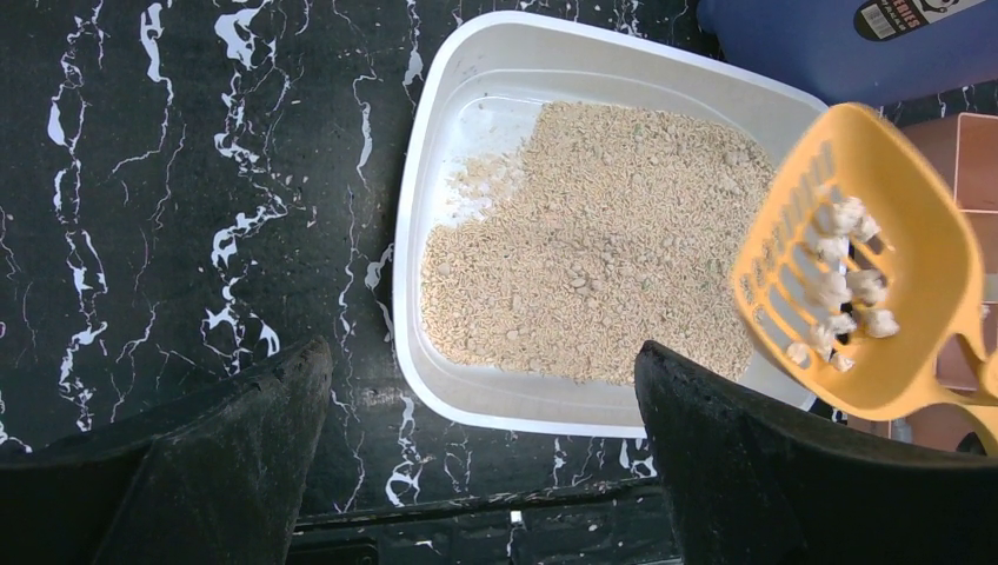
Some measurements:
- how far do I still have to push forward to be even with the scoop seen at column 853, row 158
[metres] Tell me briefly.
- The scoop seen at column 853, row 158: 0.095 m.
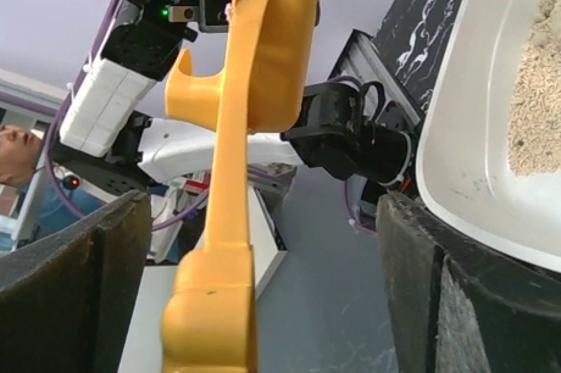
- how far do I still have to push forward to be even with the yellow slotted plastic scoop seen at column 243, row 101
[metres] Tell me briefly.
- The yellow slotted plastic scoop seen at column 243, row 101: 0.024 m.
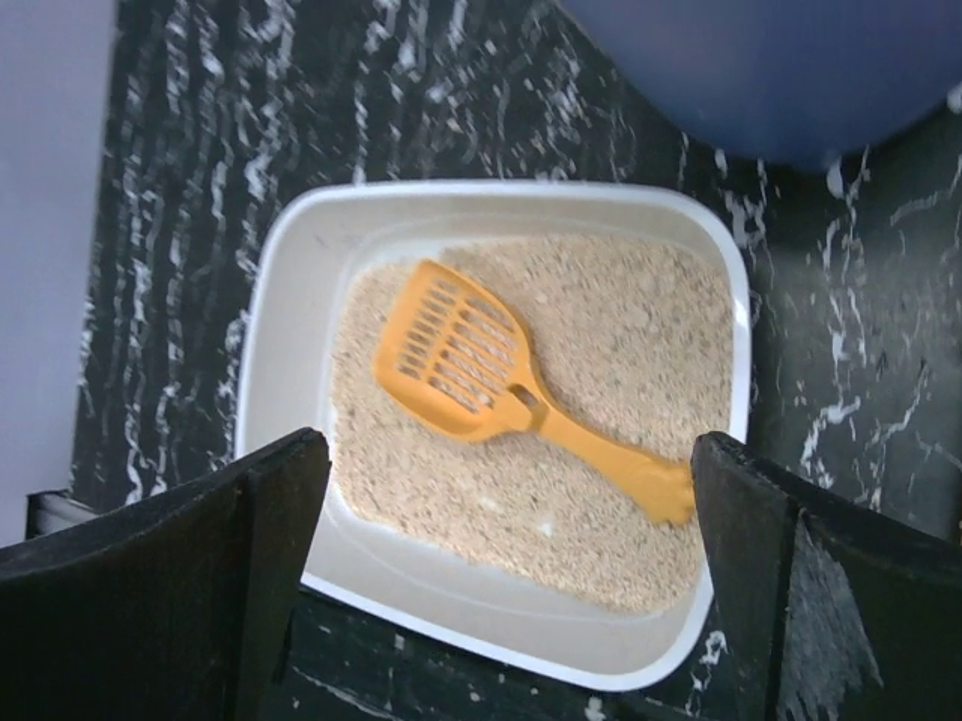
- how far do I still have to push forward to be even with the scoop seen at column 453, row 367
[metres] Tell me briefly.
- The scoop seen at column 453, row 367: 0.219 m.
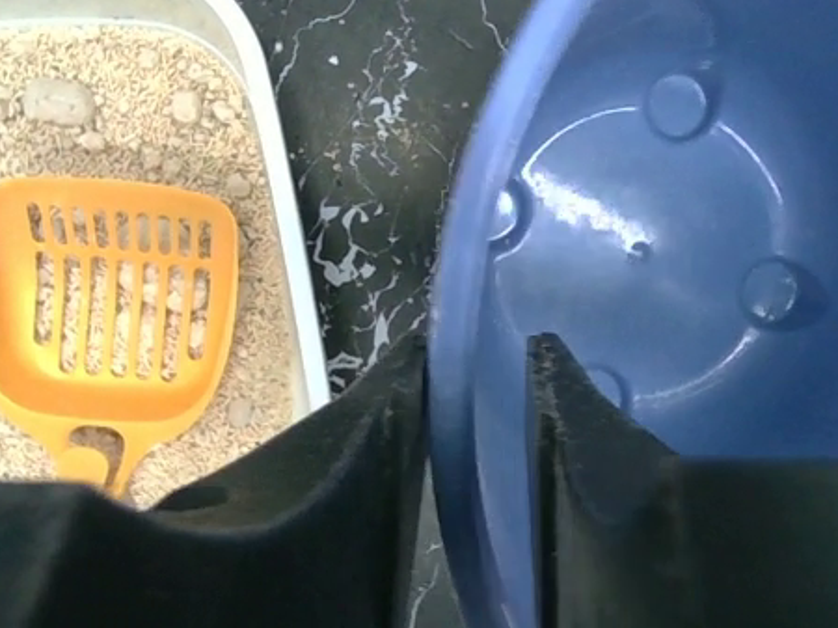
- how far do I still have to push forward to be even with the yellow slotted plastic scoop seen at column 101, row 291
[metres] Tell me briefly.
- The yellow slotted plastic scoop seen at column 101, row 291: 0.142 m.
